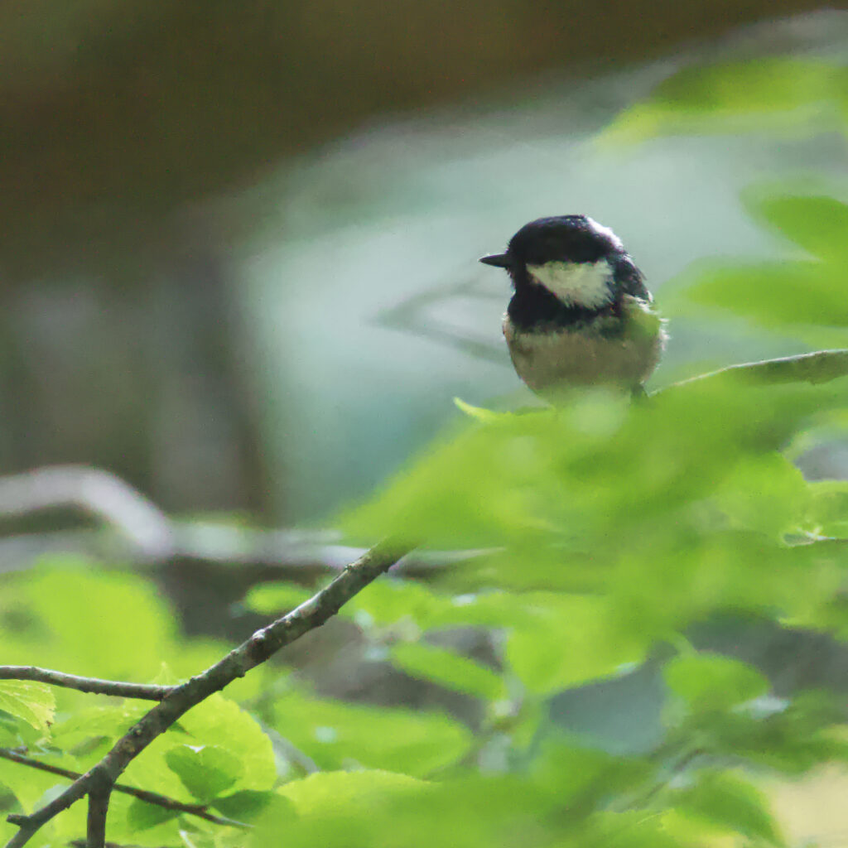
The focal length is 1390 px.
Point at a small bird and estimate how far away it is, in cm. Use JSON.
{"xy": [576, 308], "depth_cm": 38.3}
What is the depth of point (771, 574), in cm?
20.6
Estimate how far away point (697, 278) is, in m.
0.204
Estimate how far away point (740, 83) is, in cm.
21.2
